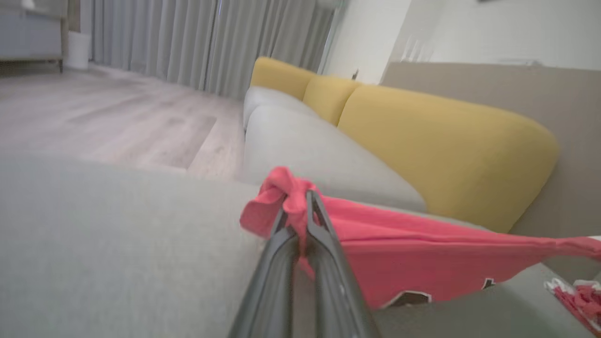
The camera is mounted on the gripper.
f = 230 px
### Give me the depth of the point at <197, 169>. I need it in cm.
Around 117.3 cm.

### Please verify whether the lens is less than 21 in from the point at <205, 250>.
Yes.

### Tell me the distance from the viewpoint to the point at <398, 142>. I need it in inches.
Around 40.1 in.

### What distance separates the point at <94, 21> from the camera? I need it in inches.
Around 106.3 in.

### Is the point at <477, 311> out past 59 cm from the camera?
No.

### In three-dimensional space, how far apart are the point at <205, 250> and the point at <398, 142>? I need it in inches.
Around 38.4 in.

